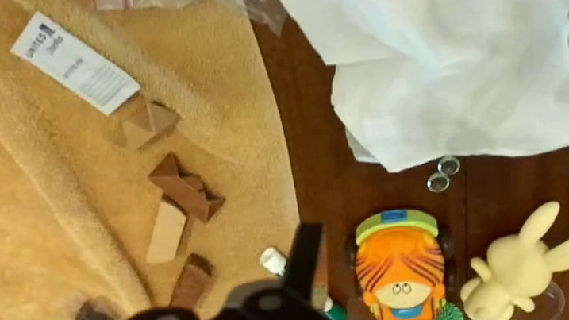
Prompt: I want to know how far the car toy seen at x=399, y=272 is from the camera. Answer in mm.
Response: 478

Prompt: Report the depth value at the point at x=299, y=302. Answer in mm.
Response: 118

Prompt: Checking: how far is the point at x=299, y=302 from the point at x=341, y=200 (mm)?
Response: 396

